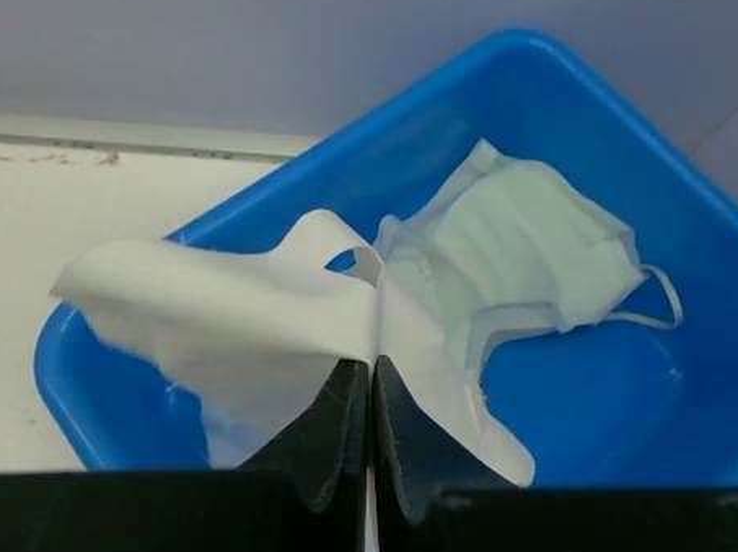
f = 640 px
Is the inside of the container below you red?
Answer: No, it's blue.
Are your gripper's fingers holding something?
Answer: Yes, they are pinching a white, flexible piece of material.
Please estimate how far the point near (540, 240) lies from the spot at pixel (642, 403). In centimetres, please.
Answer: 14.5 cm
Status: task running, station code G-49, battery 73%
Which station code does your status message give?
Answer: G-49
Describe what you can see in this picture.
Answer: My dark gripper is pinching a piece of white, cloth-like material over a blue plastic bin, with a pale green and white face mask-like item lying in the bin.
